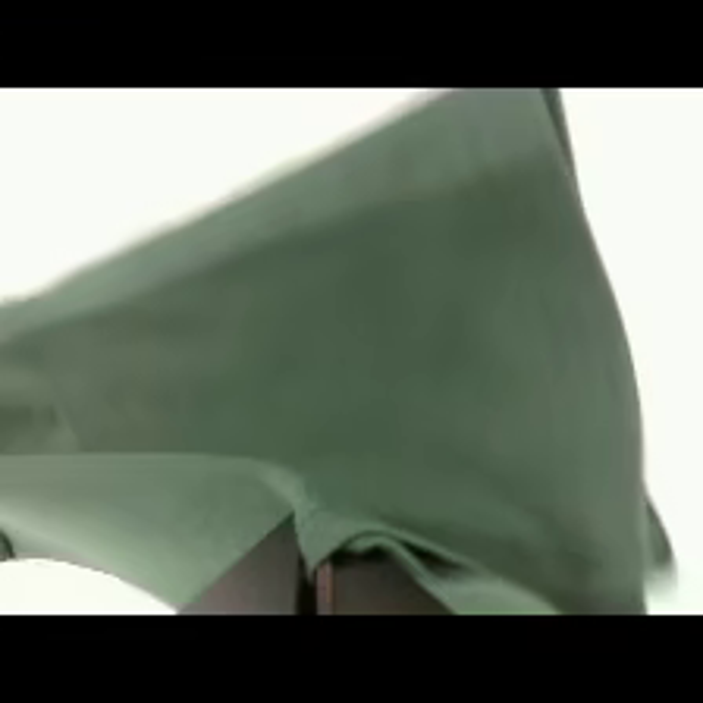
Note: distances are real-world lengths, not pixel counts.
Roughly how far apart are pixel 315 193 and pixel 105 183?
122mm

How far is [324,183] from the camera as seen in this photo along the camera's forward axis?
240 mm

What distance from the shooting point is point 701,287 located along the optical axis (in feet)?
0.584

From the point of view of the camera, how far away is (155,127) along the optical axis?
0.286 meters

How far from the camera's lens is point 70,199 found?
34.0 cm

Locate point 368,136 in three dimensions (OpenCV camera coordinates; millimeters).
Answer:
(20, -79, 225)

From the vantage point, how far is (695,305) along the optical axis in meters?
0.180

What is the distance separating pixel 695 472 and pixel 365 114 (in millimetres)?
141

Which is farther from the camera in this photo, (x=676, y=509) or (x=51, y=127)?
(x=51, y=127)

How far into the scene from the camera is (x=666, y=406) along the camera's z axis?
7.68 inches

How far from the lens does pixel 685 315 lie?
0.182 m

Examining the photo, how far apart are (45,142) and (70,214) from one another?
0.111 ft

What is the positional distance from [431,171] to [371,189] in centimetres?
2.1

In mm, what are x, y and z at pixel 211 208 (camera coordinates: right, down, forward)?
(-36, -71, 279)

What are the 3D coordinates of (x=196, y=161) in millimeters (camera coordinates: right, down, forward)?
(-42, -88, 277)

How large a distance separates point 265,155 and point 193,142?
0.123 ft

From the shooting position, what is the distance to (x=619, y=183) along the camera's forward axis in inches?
7.17

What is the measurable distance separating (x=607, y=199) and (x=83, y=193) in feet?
0.771

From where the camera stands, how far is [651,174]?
0.177m

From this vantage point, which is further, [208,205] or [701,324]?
[208,205]
